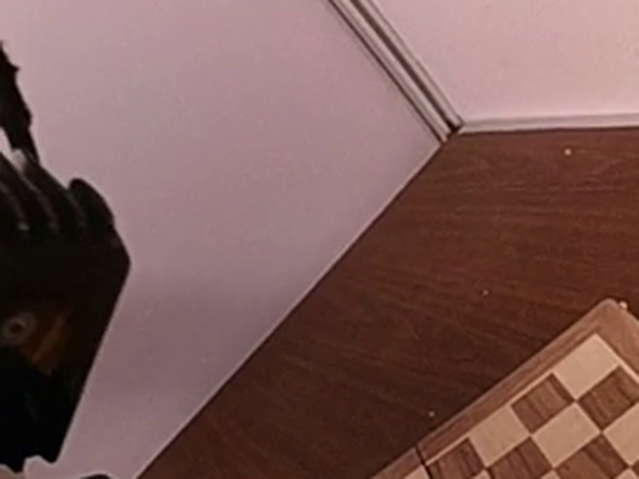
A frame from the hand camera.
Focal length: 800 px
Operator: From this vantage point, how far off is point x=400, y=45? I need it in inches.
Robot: Approximately 33.2 in.
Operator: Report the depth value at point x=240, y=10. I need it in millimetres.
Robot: Approximately 781 mm.
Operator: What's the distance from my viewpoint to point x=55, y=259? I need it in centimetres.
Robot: Approximately 11.6 cm.
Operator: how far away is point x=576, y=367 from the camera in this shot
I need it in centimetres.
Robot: Approximately 41.8 cm.
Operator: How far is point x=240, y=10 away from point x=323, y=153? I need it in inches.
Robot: Approximately 6.7 in.
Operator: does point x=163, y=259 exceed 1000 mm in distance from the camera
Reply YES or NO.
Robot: NO.
